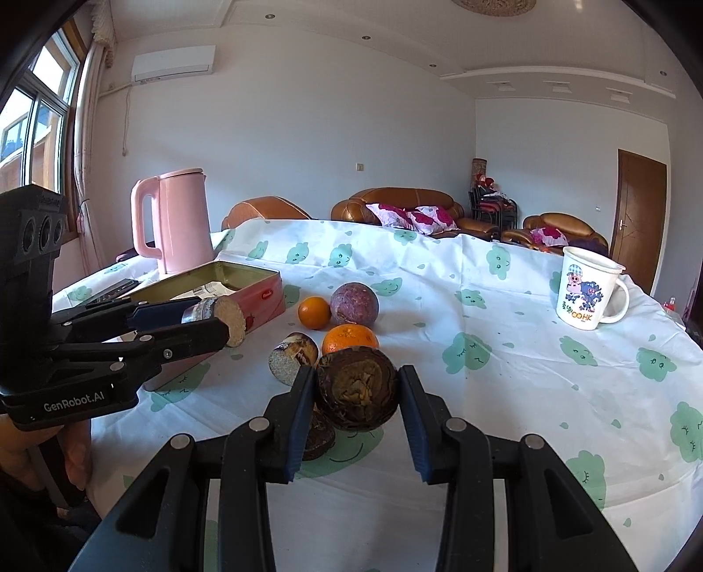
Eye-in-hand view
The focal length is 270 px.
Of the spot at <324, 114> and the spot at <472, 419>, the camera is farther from the spot at <324, 114>.
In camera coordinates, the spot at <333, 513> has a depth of 0.110 metres.
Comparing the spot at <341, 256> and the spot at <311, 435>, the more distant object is the spot at <341, 256>.
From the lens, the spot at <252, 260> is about 0.514 metres away.
